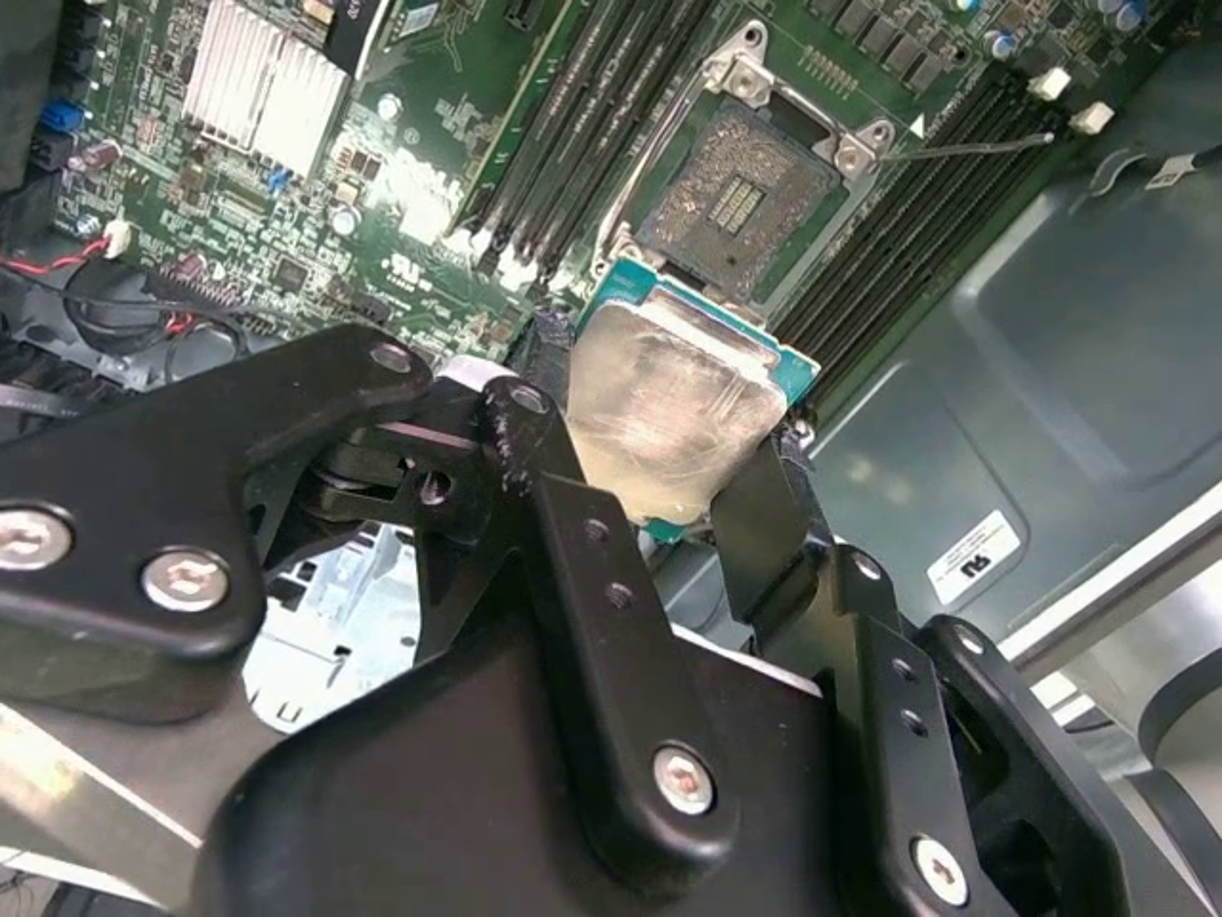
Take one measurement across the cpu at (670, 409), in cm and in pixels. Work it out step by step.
Physical size ≈ 4.1 cm
Endpoints: (571, 351), (747, 455)
Size in the image = √((747 - 571)² + (455 - 351)²) = 204 px
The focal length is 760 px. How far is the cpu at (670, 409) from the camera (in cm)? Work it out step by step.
Depth = focal length × physical size / size in the image = 760 × 4.1 / 204 = 15.3 cm
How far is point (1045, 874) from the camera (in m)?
0.09
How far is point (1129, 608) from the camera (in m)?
0.18
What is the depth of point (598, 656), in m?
0.07
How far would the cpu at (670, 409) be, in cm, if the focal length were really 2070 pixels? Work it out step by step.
Depth = focal length × physical size / size in the image = 2070 × 4.1 / 204 = 41.6 cm
